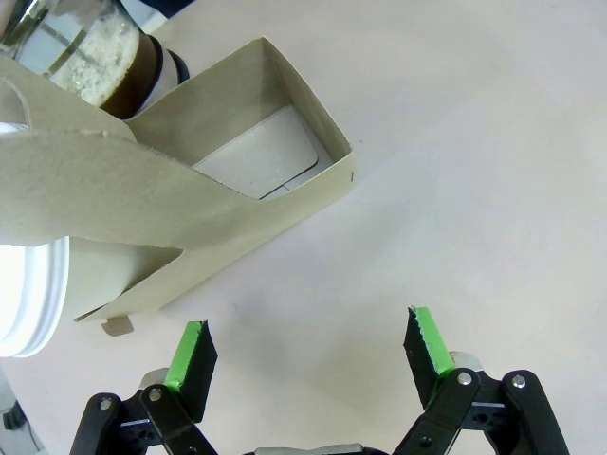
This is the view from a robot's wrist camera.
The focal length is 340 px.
[request] What is the distance between the camera and point column 51, row 375?
[reply] 265 millimeters.
[request] What is the Euclidean distance between point column 51, row 375 and point column 561, row 67?
[reply] 576 millimeters.
[request] Measure point column 52, row 396 to point column 542, row 317, straight line.
[reply] 462 millimeters.
[request] Compute the depth of point column 275, row 423 in camera coordinates.
[reply] 233 millimeters.
[request] Estimate the distance between the camera and point column 224, row 262.
[reply] 231 millimeters.
[request] At what distance from the camera does point column 52, row 396 appear?
[reply] 264 millimeters.
[request] What depth does the camera see point column 90, row 47 at?
[reply] 166 millimeters.
[request] Distance of point column 561, row 67 from the lens?
[reply] 221 millimeters.
